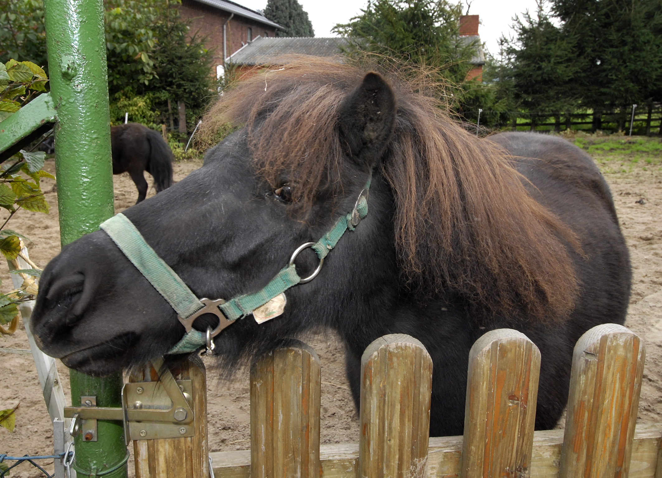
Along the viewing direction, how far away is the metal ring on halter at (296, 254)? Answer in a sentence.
I'd estimate 27.6 inches.
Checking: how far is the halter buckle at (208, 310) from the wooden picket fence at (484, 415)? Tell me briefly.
About 13.2 inches apart.
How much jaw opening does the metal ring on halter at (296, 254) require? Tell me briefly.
1.7 inches or so.
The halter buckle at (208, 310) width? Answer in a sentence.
It's about 2.4 inches across.
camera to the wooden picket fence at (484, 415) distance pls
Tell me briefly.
Somewhere near 27.0 inches.
